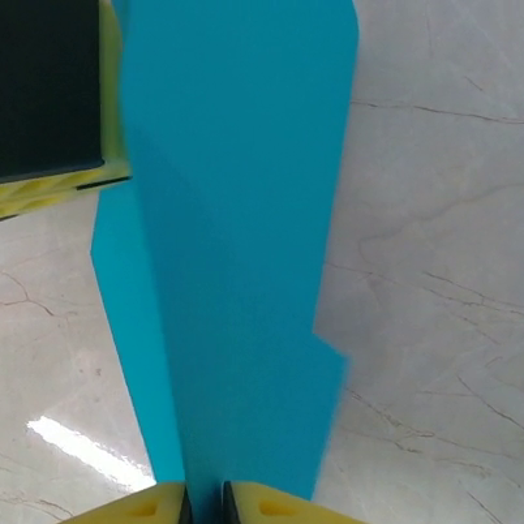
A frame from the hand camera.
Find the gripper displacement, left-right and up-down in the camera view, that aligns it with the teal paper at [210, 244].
right: 0.1 cm and up: 2.3 cm
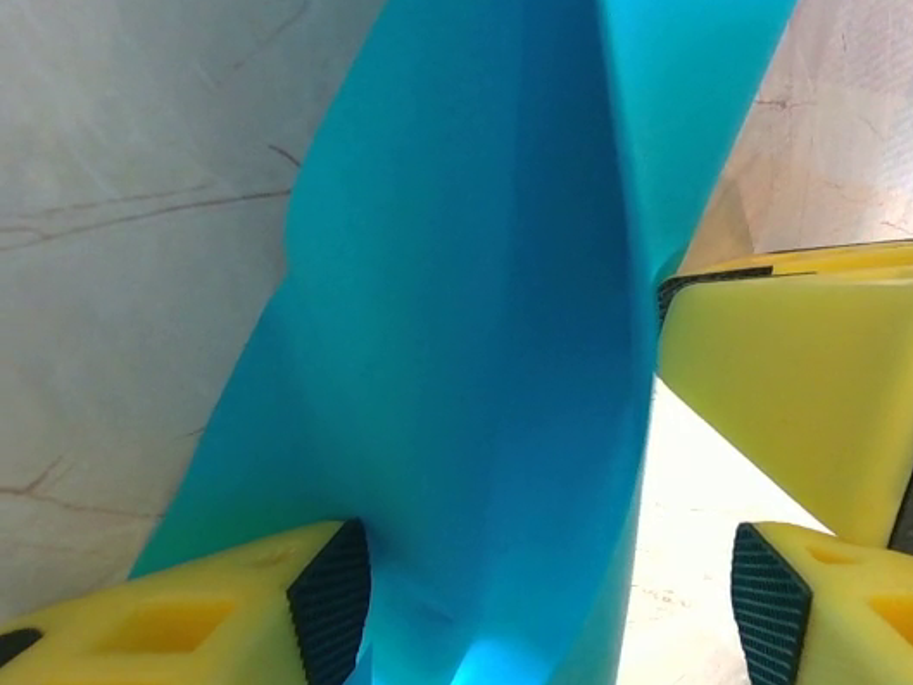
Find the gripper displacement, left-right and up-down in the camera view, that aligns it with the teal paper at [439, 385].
left: 1.4 cm and up: 2.3 cm
